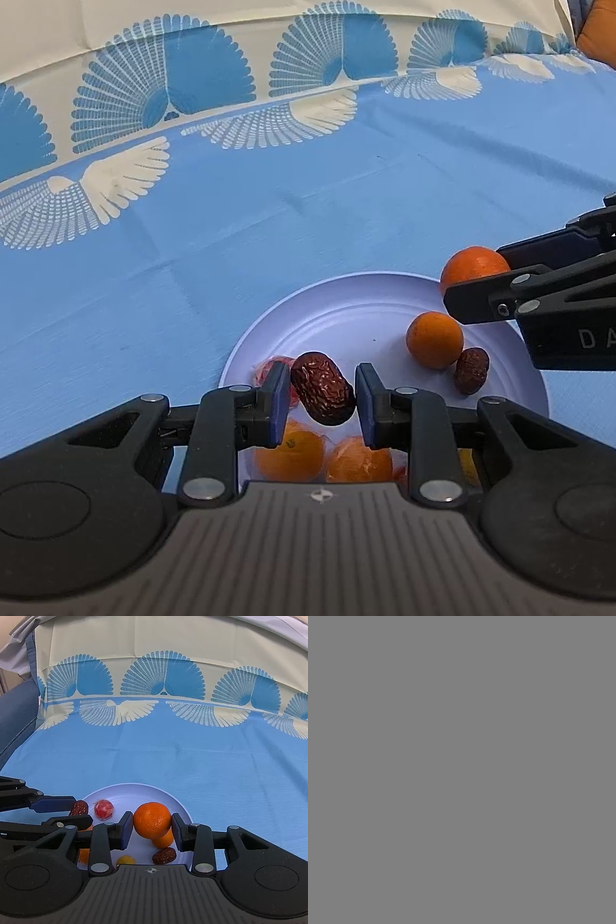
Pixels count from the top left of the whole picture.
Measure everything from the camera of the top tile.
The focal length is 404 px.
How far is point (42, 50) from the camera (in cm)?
36.0
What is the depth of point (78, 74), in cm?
40.7
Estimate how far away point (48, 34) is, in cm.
35.4
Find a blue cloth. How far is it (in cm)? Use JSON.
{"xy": [282, 215], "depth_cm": 39.4}
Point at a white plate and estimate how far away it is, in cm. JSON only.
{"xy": [364, 301], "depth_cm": 29.4}
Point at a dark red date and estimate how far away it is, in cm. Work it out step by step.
Location: (322, 395)
Edge pixels: (301, 403), (343, 375)
Apparent size = sqrt((343 - 301)^2 + (403 - 375)^2) = 50 px
Actual size: about 2.0 cm
Depth = focal length * actual size / apparent size = 404 * 2.0 / 50 = 16.2 cm
